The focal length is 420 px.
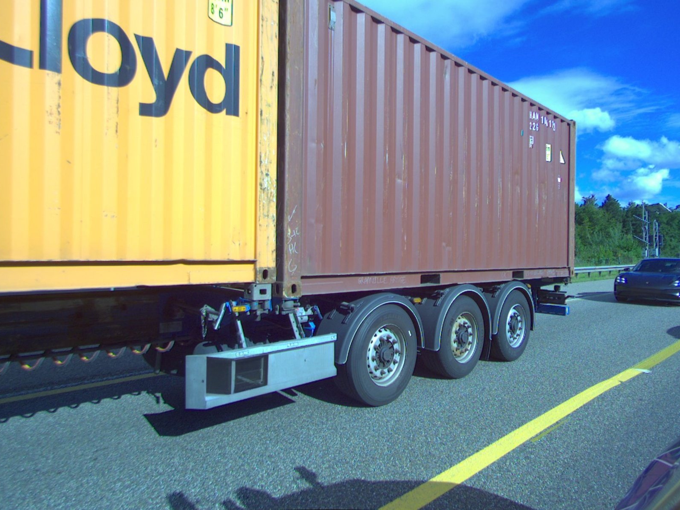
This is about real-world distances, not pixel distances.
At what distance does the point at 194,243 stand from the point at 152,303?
108cm

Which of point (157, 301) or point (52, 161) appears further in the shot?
point (157, 301)

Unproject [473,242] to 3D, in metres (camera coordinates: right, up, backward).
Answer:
(1.63, 0.15, -5.21)

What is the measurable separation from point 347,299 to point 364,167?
3.97ft

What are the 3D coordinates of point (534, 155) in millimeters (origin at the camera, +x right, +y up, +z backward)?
(2840, 1399, -6238)

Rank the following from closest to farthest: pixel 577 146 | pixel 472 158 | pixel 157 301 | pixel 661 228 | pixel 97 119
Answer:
pixel 97 119 < pixel 157 301 < pixel 472 158 < pixel 577 146 < pixel 661 228

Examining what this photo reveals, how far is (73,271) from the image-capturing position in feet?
7.78

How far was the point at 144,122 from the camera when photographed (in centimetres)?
262

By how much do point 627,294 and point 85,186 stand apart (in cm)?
1510

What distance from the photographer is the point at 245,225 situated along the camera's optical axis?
307 cm

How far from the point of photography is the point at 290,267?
338 cm

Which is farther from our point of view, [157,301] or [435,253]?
[435,253]

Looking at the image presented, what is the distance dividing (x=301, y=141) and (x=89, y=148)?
1.53 metres

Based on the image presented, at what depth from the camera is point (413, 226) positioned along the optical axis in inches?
175

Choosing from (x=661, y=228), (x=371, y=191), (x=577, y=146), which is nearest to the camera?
(x=371, y=191)

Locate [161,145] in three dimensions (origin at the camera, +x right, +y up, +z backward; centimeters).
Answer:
(-114, 67, -266)

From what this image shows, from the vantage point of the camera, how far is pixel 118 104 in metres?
2.48

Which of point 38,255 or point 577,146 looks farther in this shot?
point 577,146

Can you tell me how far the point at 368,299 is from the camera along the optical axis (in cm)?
407

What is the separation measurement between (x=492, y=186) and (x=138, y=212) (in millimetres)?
4293

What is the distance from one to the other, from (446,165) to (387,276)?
1556mm

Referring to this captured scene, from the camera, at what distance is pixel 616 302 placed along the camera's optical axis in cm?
1286

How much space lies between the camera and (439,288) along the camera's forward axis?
16.3ft
